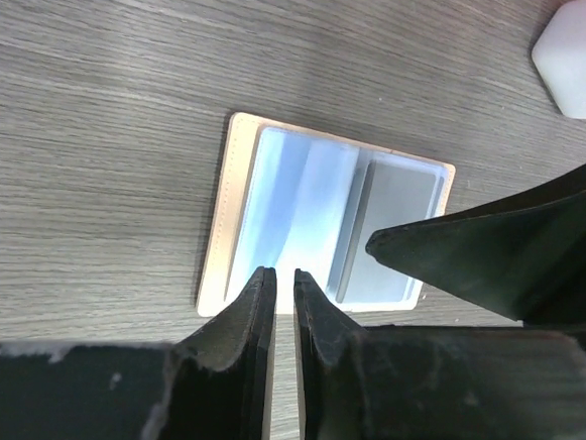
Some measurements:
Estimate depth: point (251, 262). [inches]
8.1

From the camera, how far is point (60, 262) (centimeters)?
17.1

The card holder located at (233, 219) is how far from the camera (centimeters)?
19.6

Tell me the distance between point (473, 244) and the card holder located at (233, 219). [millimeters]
109

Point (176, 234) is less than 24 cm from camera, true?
Yes.

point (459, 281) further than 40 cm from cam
No.

